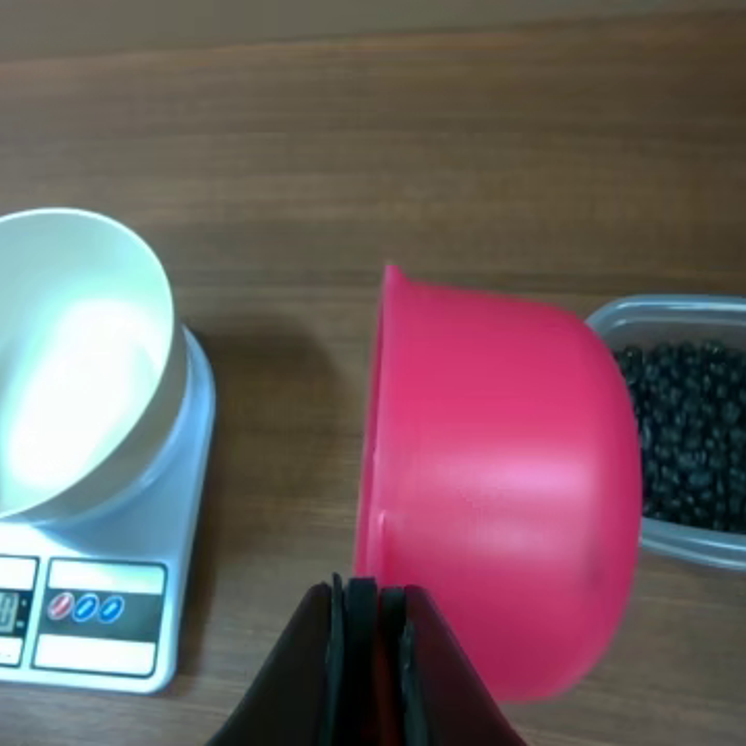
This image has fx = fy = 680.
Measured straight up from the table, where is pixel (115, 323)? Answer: Its height is 4.9 cm.
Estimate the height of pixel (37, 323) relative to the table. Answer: It's 5.1 cm up.
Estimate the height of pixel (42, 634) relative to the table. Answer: It's 1.9 cm up.
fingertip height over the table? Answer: The tips are 26.3 cm up.
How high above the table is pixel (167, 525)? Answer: It's 2.4 cm up.
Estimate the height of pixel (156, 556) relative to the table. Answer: Its height is 2.3 cm.
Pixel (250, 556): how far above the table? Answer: It's 0.0 cm up.
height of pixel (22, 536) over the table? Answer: Its height is 2.4 cm.
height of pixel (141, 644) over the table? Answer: It's 1.9 cm up.
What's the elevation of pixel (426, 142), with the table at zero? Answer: Its height is 0.0 cm.
